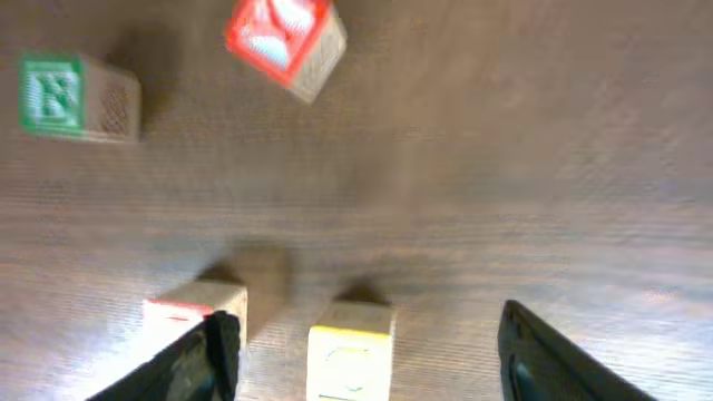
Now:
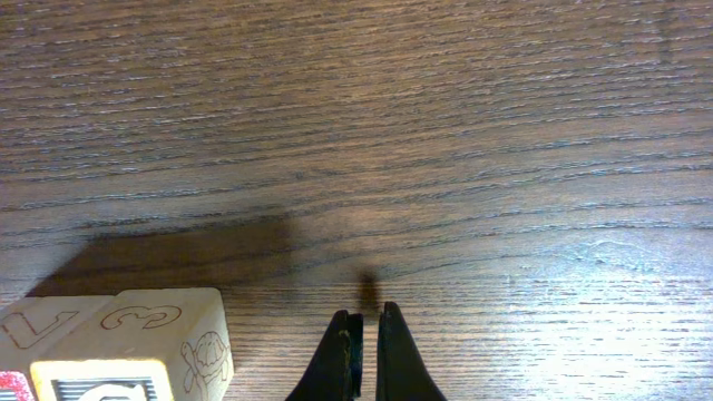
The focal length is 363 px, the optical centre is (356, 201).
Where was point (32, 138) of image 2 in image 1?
[218, 187]
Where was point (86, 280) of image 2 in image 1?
[226, 273]
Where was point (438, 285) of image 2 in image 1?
[444, 302]
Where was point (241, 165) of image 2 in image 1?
[330, 213]
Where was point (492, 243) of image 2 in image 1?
[481, 277]
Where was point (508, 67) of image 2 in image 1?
[491, 170]
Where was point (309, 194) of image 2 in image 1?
[368, 234]
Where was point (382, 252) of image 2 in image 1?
[409, 275]
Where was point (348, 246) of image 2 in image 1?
[388, 269]
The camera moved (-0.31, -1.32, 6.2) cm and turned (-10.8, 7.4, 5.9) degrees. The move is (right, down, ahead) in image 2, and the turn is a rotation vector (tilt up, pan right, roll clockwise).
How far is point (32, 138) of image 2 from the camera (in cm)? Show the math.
Same point in image 1: (218, 187)
Lens distortion: small
Corrected for the turn = (218, 187) rotated by (10.8, -7.4, -5.9) degrees = (153, 132)
Parallax in x = 153 - 32 = 121 px
Pixels from centre = 153 - 356 = -203 px
Depth = (focal length * move right - pixels from centre * move ahead) / parallax = (363 * (-0.31) - (-203) * 6.2) / 121 = (-112.53 - (-1258.6)) / 121 = 1146.07 / 121 = 9.5 cm
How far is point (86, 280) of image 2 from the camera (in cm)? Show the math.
Same point in image 1: (226, 273)
Lens distortion: small
Corrected for the turn = (226, 273) rotated by (10.8, -7.4, -5.9) degrees = (179, 221)
Parallax in x = 179 - 86 = 93 px
Pixels from centre = 179 - 356 = -177 px
Depth = (focal length * move right - pixels from centre * move ahead) / parallax = (363 * (-0.31) - (-177) * 6.2) / 93 = (-112.53 - (-1097.4)) / 93 = 984.87 / 93 = 10.6 cm
